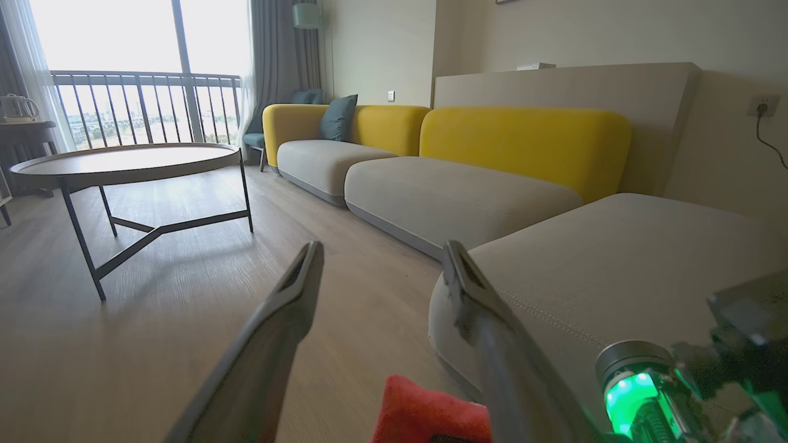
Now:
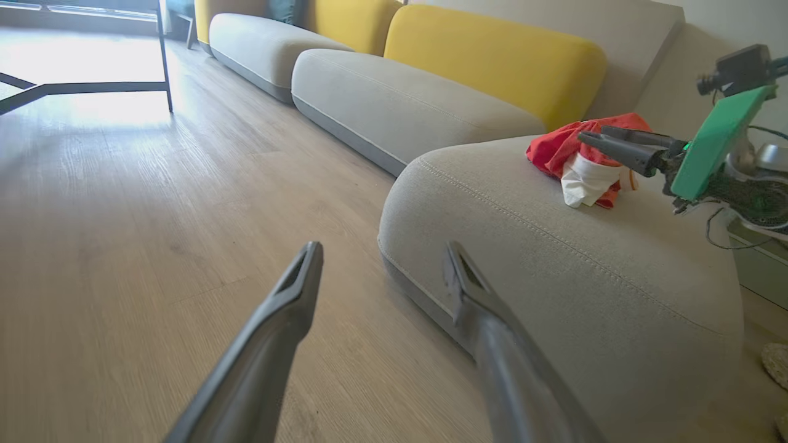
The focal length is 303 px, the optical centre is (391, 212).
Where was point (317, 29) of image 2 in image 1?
[362, 142]
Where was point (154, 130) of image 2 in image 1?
[240, 250]
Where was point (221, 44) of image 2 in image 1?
[287, 167]
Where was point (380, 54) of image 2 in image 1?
[416, 154]
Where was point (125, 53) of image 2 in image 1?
[215, 185]
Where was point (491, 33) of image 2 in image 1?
[510, 121]
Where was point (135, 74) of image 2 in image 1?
[224, 208]
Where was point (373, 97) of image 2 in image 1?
[413, 197]
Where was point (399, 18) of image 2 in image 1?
[428, 121]
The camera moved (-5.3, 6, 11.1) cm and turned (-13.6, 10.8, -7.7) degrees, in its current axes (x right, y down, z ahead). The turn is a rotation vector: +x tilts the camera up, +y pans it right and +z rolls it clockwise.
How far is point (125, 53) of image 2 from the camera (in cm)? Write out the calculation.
In image 1: (215, 185)
Lens distortion: too large to triangulate
Depth by eye ≈ 182.3 cm
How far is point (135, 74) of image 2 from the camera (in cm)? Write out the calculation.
In image 1: (224, 208)
Lens distortion: too large to triangulate
Depth by eye ≈ 152.4 cm
